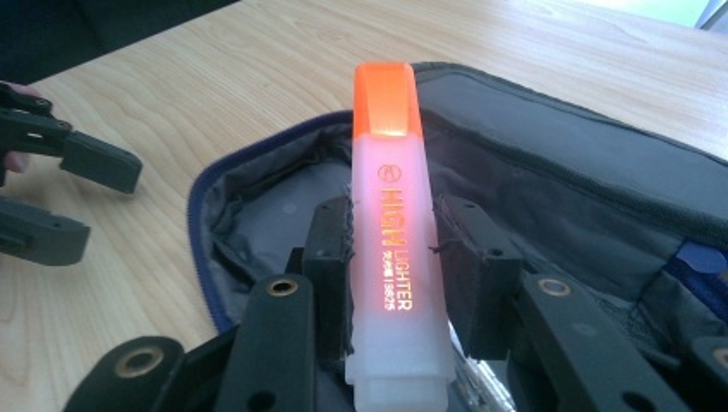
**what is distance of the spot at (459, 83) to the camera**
That's 250 mm.

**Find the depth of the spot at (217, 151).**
Roughly 258 mm.

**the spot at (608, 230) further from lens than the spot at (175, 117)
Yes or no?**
no

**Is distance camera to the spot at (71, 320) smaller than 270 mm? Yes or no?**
yes

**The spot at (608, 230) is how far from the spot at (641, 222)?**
About 12 mm.

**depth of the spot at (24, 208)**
Maybe 156 mm.

